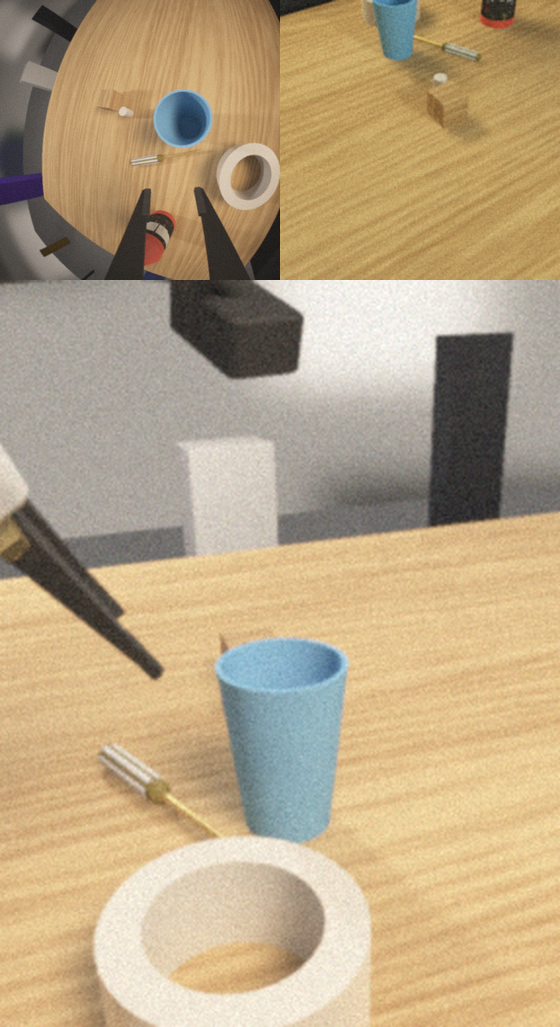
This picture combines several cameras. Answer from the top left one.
more distant of the bottle at (158, 235) / the cap at (126, 112):
The cap.
camera-to-cup at (183, 118) distance:
0.25 meters.
depth at pixel (164, 91):
0.27 meters.
pixel (112, 173) range from camera:
0.32 meters.
sensor-to-block at (110, 100) distance:
0.28 meters.
point-to-point distance the bottle at (158, 235)–pixel (112, 173):
0.18 meters.
pixel (267, 137) distance from lens:
0.17 meters.
the screwdriver at (158, 158) camera range:
0.26 meters.
